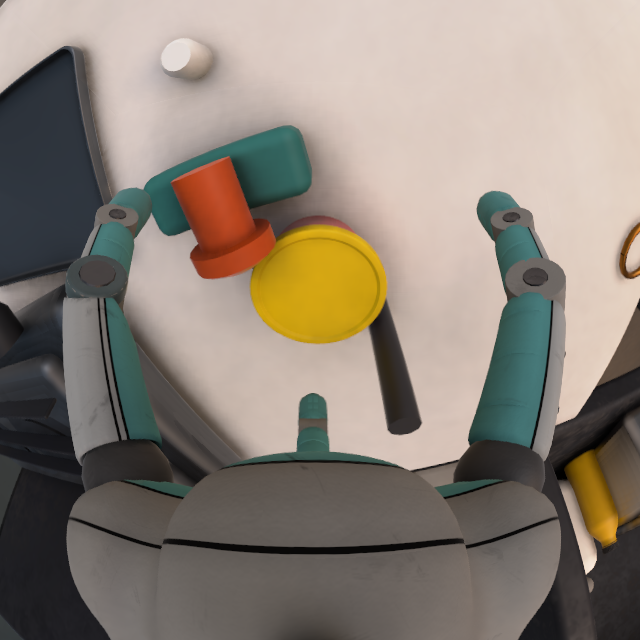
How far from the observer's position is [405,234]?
0.235 meters

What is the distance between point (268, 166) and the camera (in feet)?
0.514

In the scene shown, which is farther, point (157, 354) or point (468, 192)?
point (157, 354)

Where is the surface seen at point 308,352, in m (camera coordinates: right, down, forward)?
(-0.012, 0.034, 0.319)

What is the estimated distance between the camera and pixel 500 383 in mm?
65

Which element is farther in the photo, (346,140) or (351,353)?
(351,353)

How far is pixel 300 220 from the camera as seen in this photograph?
0.218 metres

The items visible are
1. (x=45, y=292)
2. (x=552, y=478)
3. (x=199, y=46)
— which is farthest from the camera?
(x=552, y=478)

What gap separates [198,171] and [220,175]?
0.039ft

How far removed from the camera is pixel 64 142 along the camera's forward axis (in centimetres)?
16.0

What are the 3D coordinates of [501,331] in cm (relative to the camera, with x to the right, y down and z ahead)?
(5.3, 0.3, 7.8)

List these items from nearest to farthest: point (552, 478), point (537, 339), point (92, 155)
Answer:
point (537, 339)
point (92, 155)
point (552, 478)

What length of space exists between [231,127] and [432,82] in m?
0.146

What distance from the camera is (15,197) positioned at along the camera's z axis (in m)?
0.179

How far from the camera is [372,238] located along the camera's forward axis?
23.8cm

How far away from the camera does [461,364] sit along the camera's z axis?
0.338 m

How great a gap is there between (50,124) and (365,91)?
262mm

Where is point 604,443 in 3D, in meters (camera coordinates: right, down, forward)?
(0.731, 0.318, 0.488)

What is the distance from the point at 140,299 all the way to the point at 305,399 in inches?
7.68

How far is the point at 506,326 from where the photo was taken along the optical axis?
0.077 meters

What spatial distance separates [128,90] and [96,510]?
25.6 centimetres

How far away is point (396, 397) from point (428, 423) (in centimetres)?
29.1

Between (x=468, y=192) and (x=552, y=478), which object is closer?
(x=468, y=192)
